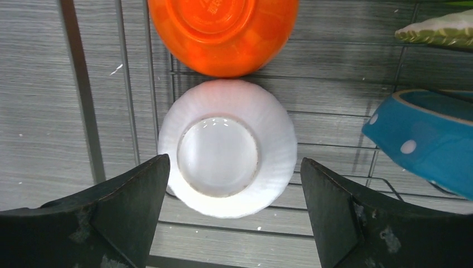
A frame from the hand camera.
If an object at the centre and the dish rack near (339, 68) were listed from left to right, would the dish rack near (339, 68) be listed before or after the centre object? after
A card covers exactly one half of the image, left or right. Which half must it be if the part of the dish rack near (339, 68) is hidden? right
